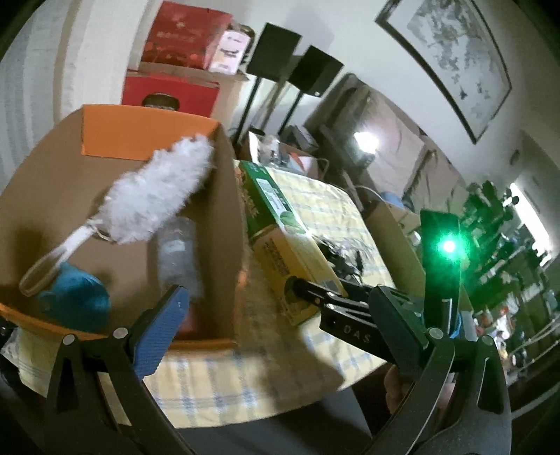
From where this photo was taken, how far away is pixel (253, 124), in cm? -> Approximately 109.8 cm
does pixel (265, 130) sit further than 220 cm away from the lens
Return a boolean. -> False
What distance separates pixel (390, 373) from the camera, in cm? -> Approximately 13.4 cm
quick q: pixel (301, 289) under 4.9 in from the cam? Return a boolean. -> False
